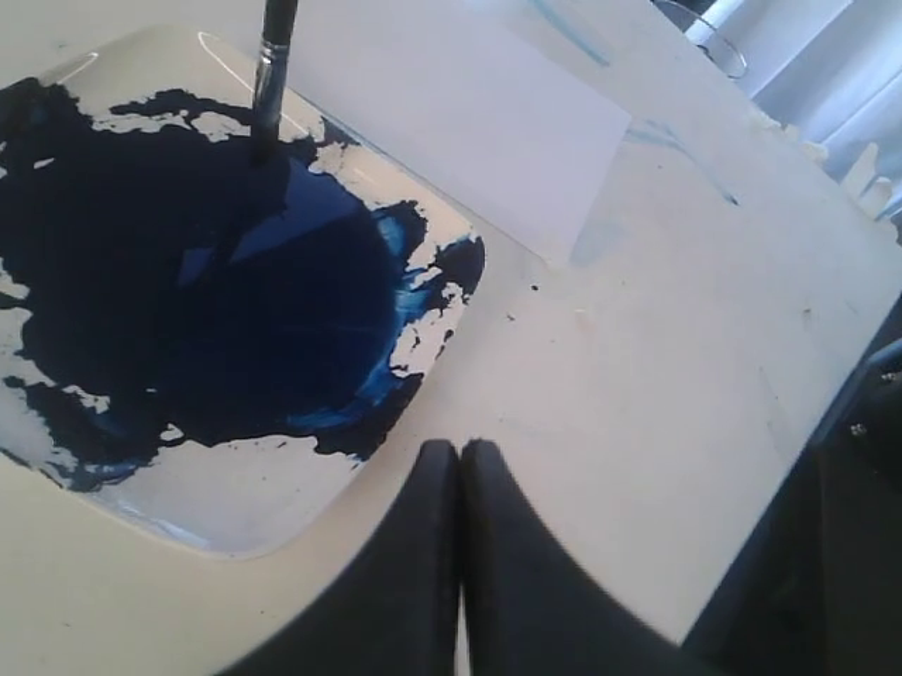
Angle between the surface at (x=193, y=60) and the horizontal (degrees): 14 deg
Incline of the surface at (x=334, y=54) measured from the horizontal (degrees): 1 deg
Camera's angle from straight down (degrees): 40 deg
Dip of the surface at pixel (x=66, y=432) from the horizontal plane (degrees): 10 deg
